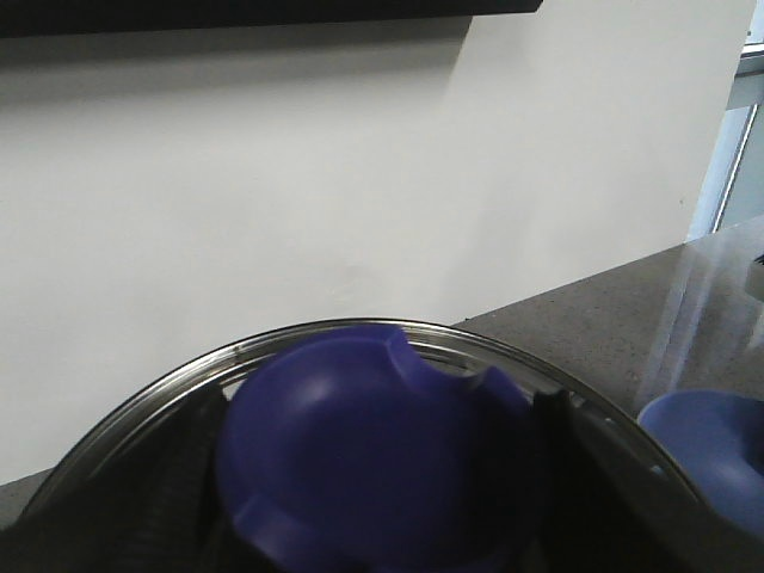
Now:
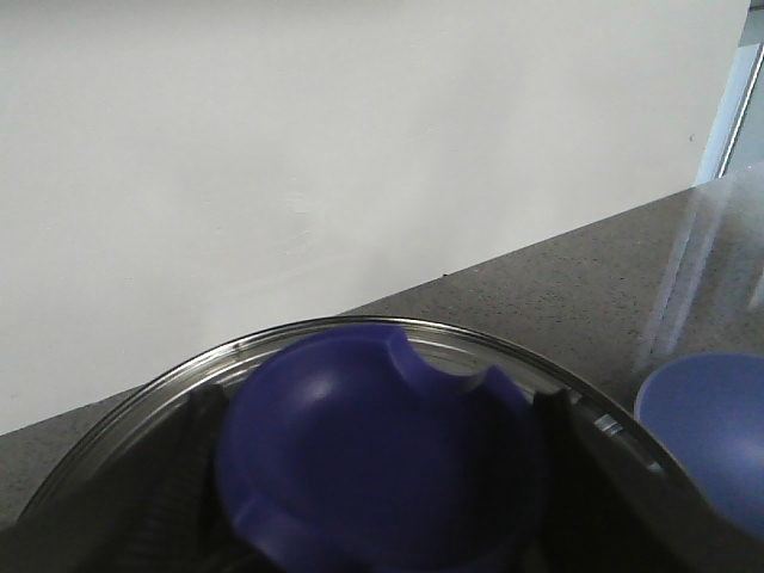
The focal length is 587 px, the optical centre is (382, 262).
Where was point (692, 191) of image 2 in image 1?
[684, 247]
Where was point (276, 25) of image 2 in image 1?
[342, 119]
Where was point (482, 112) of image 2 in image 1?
[502, 182]
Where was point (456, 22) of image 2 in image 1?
[482, 112]
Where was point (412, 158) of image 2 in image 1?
[442, 220]
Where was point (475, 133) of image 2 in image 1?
[495, 199]
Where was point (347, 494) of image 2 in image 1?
moved
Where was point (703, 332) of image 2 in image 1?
[693, 374]
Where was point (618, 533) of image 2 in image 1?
on the gripper
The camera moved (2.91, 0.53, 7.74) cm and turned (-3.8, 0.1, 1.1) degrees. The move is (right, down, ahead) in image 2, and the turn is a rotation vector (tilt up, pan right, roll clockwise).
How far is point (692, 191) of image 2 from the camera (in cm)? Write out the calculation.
Same point in image 1: (684, 247)
Lens distortion: small
Corrected for the turn = (684, 247) rotated by (3.8, -0.1, -1.1) degrees = (683, 202)
Parallax in y = 202 - 191 = 11 px
Pixels from centre = 202 - 262 = -60 px
Depth = (focal length * move down - pixels from centre * move ahead) / parallax = (587 * 0.53 - (-60) * 7.74) / 11 = (311.11 - (-464.4)) / 11 = 775.51 / 11 = 70.5 cm
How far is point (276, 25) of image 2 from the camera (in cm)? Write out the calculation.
Same point in image 1: (342, 119)
Lens distortion: small
Corrected for the turn = (342, 119) rotated by (3.8, -0.1, -1.1) degrees = (337, 78)
Parallax in x = 337 - 276 = 61 px
Pixels from centre = 337 - 382 = -45 px
Depth = (focal length * move right - pixels from centre * move ahead) / parallax = (587 * 2.91 - (-45) * 7.74) / 61 = (1708.17 - (-348.3)) / 61 = 2056.47 / 61 = 33.7 cm
